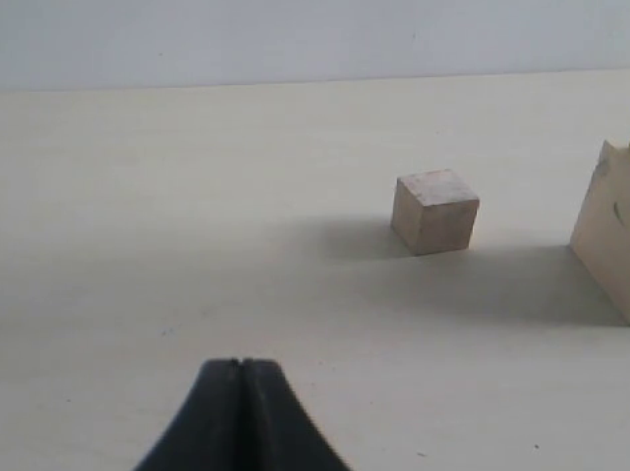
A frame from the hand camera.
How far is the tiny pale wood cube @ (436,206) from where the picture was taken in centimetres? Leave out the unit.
41.6
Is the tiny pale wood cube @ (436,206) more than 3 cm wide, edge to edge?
yep
